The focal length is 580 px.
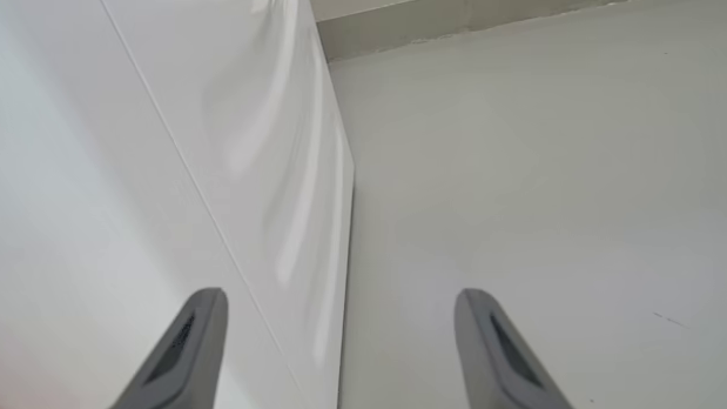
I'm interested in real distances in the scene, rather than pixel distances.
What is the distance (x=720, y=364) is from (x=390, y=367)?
241 millimetres

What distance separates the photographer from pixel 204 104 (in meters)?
0.28

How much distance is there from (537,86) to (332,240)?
0.37 meters

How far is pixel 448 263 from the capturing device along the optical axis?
55.9 centimetres

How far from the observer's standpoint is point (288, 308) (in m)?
0.37

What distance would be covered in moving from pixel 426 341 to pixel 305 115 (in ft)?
0.71

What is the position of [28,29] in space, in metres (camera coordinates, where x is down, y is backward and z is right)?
(-0.053, -0.167, -0.101)

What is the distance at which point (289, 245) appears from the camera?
38.9 cm

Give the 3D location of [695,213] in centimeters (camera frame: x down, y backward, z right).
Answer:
(0.8, -53.9, 29.5)

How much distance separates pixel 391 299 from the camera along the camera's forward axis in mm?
544

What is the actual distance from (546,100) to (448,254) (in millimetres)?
268

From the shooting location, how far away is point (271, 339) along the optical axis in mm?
332

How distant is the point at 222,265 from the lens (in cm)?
27.8

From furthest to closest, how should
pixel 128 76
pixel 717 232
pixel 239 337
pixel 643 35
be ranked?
pixel 643 35 → pixel 717 232 → pixel 239 337 → pixel 128 76

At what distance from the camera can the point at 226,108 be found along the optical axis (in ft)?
1.02

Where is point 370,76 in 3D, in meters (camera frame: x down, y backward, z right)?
(-0.187, -0.860, 0.008)

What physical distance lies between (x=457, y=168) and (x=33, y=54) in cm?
53.4

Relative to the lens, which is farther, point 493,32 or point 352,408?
point 493,32

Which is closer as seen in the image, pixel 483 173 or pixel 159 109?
pixel 159 109

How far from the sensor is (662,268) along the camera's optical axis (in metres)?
0.50

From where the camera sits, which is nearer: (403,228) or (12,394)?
(12,394)

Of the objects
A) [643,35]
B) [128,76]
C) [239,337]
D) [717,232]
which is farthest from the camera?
[643,35]

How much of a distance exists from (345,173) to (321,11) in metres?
0.39
